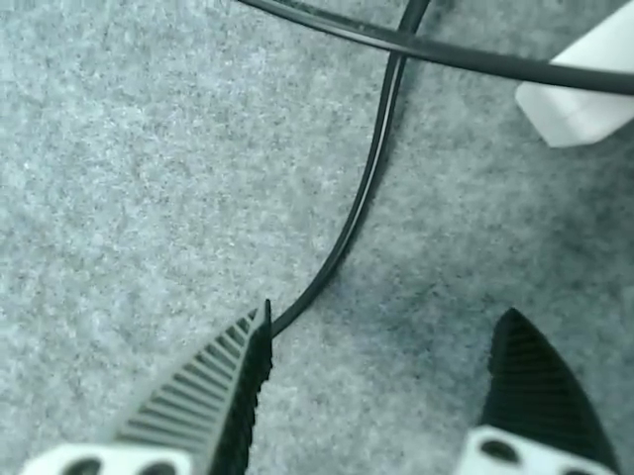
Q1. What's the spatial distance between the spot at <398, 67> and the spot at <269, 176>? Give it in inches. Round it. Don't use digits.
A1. two inches

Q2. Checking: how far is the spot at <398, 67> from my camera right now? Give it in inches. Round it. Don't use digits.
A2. six inches

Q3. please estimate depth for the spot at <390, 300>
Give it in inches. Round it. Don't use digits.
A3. six inches

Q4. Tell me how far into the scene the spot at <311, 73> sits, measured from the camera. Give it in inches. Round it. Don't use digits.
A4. six inches

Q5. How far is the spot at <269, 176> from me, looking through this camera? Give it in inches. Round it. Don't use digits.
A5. seven inches

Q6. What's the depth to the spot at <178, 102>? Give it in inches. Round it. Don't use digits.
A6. seven inches

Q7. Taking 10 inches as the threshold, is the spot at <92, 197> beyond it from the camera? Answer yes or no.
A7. no

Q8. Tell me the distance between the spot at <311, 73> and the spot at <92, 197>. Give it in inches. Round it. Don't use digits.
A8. four inches

